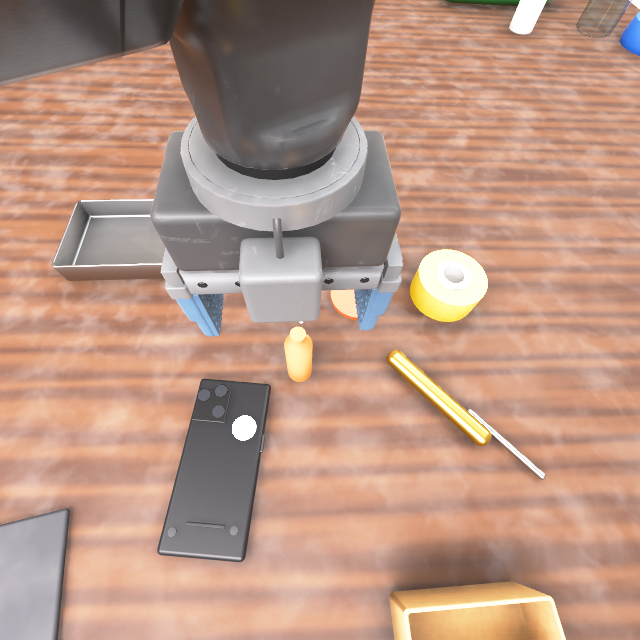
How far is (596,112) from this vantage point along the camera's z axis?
63.1 centimetres

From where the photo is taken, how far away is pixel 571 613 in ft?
0.906

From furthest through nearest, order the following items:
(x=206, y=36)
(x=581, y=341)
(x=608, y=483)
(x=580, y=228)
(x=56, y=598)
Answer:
(x=580, y=228)
(x=581, y=341)
(x=608, y=483)
(x=56, y=598)
(x=206, y=36)

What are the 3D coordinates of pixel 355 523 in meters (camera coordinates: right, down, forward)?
(0.032, 0.183, 0.301)

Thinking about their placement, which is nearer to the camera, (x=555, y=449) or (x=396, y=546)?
(x=396, y=546)

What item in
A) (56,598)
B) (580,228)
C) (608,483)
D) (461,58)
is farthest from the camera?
(461,58)

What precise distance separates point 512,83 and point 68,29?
0.868 meters

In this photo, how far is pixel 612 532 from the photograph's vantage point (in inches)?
12.00

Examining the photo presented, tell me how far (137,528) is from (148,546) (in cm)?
1.8

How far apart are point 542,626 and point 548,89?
85.3 cm

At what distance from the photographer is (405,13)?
806 mm

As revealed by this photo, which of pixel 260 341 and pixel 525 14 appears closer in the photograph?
pixel 260 341

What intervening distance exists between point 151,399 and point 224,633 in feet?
0.687

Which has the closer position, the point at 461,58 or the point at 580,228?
the point at 580,228

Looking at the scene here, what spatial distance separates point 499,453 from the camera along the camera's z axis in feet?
1.095

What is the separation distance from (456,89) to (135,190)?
61.8 cm

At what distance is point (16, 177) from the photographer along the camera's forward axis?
0.494 meters

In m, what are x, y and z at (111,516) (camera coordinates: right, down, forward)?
(-0.185, 0.175, 0.297)

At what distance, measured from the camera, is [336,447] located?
33.1 cm

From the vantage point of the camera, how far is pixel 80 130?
0.551 metres

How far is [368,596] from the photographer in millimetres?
277

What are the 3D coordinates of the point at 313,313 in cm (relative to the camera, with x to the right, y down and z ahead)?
(-0.3, -0.3, 14.7)

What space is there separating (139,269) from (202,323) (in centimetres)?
24.5
